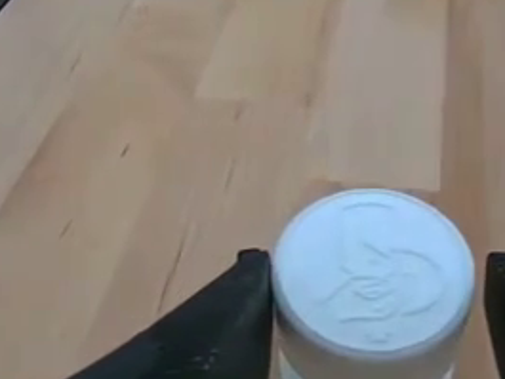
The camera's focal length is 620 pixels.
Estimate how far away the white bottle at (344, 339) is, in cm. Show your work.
Real span: about 2.7 cm
Endpoints: (279, 339), (460, 339)
Span in pixels = 460 - 279 = 181 px
Distance = focal length * real span / span in pixels = 620 * 2.7 / 181 = 9.2 cm
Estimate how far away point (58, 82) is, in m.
0.237
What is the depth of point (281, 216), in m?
0.193
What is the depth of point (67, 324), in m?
0.169
